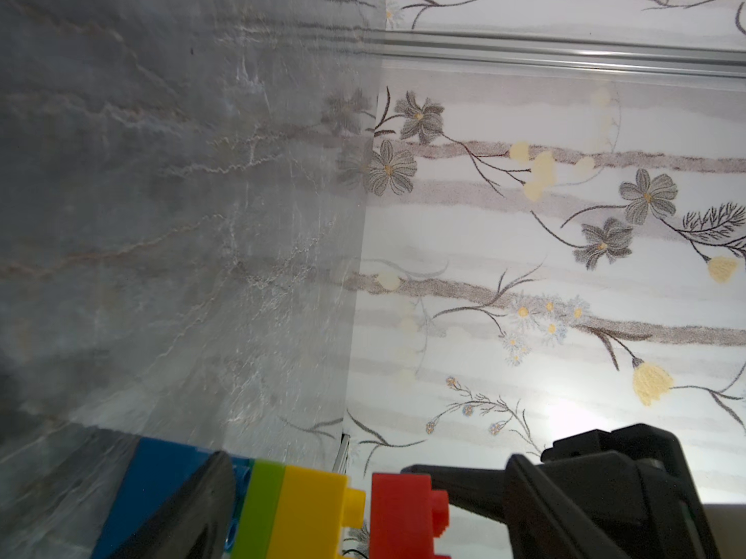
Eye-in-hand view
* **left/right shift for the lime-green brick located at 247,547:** Left 0.031m.
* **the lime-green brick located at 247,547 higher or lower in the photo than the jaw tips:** Lower.
